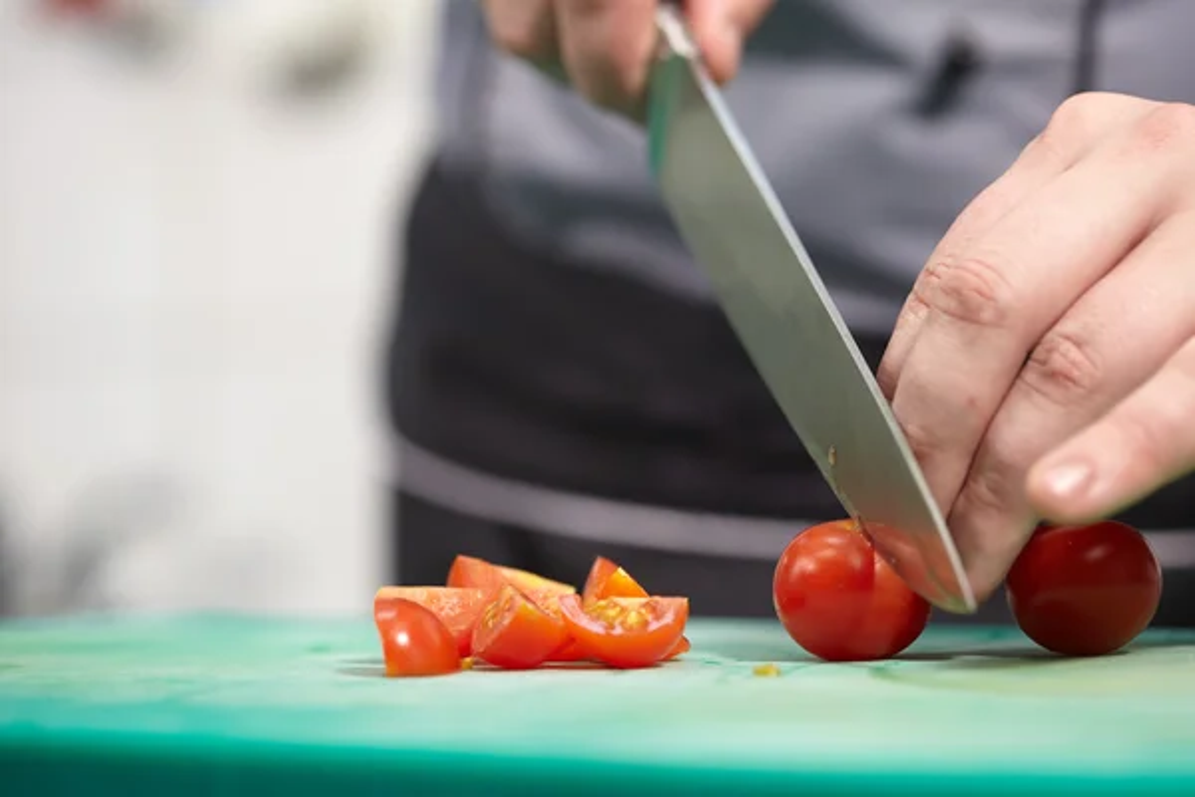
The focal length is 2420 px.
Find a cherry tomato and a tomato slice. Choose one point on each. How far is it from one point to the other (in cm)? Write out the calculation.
Cherry tomato: at (1084, 588), depth: about 51.1 cm
Tomato slice: at (626, 628), depth: about 51.1 cm
Difference in the image plane: about 9.7 cm
Depth difference = 51.1 - 51.1 = 0.0 cm
Straight-line distance = sqrt(difference in the image plane^2 + depth difference^2) = sqrt(9.7^2 + 0.0^2) = 9.7 cm
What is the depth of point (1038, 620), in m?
0.520
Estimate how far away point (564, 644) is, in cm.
51.8
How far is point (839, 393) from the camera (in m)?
0.515
